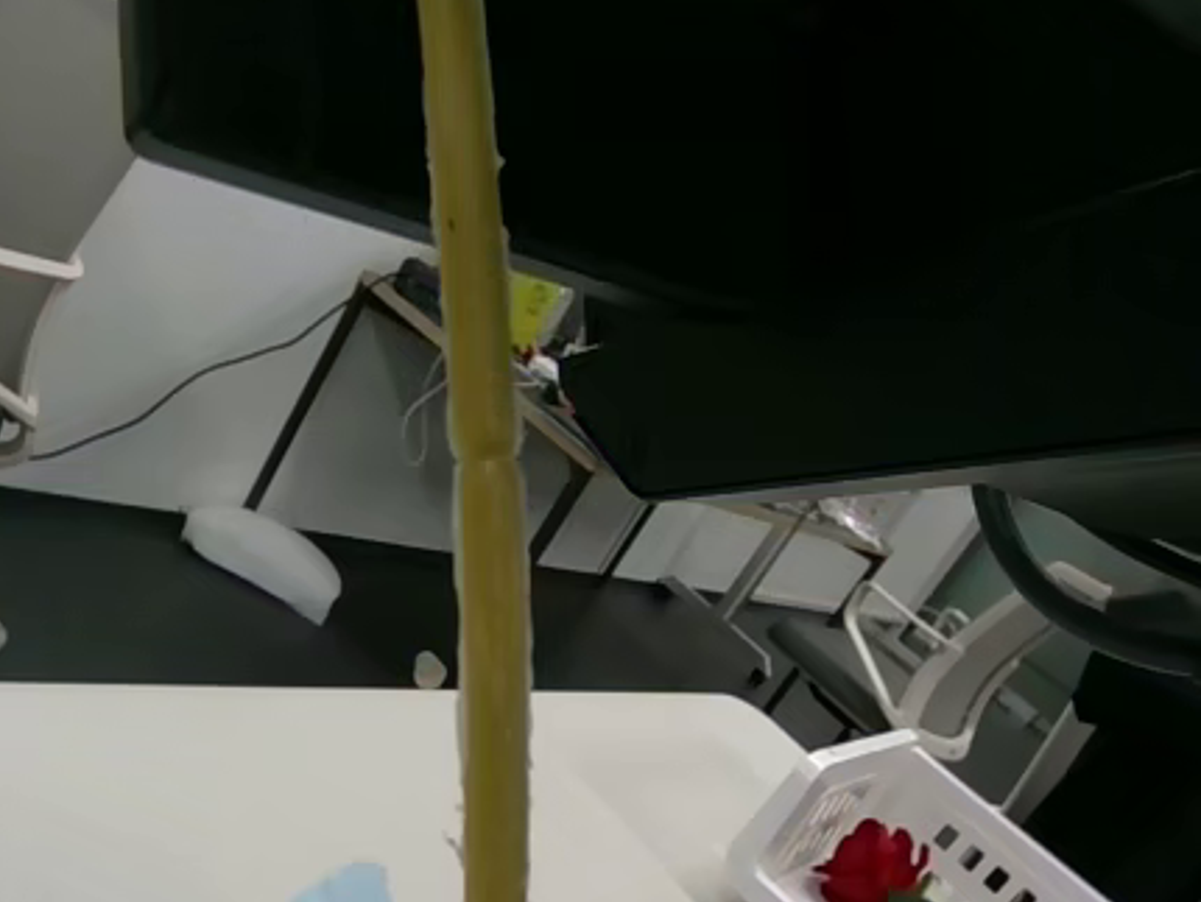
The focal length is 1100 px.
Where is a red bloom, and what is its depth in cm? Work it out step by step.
Location: (864, 878)
Opposite edges: (839, 844), (894, 892)
Apparent size = √((894 − 839)² + (892 − 844)²) = 73 px
True size ≈ 5.1 cm
Depth = focal length × true size / apparent size = 1100 × 5.1 / 73 = 76.8 cm
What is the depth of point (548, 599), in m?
3.474
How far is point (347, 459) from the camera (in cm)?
272.8
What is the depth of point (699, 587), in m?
4.419
